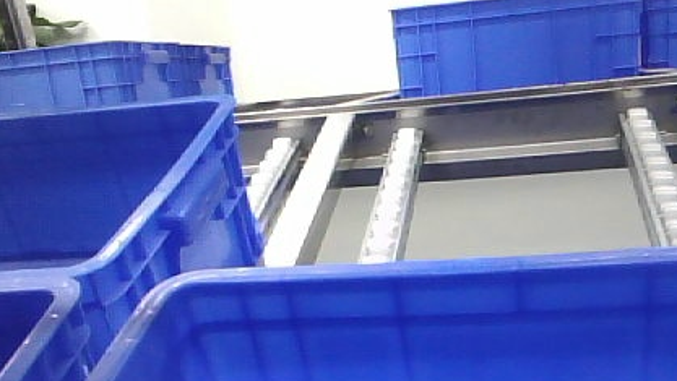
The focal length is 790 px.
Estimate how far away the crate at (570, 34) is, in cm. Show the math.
Real size: about 39.4 cm
Opposite edges: (396, 55), (638, 28)
Size in pixels = sqrt((638 - 396)^2 + (55 - 28)^2) = 244 px
Distance = focal length * real size / size in pixels = 790 * 39.4 / 244 = 127.6 cm
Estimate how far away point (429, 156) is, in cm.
105.8
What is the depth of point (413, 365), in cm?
47.5
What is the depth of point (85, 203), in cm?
82.3
